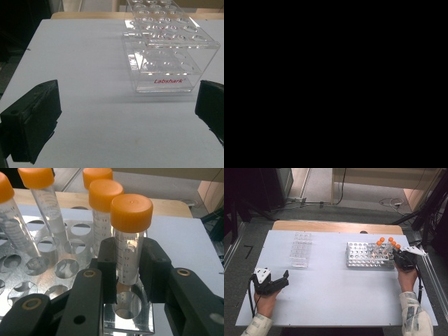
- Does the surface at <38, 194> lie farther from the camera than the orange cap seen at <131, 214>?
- yes
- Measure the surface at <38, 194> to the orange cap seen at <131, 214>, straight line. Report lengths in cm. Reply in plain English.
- 7.9cm
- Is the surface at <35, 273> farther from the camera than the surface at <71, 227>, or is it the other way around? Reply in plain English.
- The surface at <71, 227> is farther.
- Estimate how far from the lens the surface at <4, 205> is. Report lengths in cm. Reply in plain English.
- Close to 9.7cm.
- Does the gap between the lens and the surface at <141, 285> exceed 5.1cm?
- yes
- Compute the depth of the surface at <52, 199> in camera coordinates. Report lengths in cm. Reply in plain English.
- Roughly 11.8cm.
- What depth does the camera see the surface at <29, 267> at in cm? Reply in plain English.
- Estimated at 11.6cm.
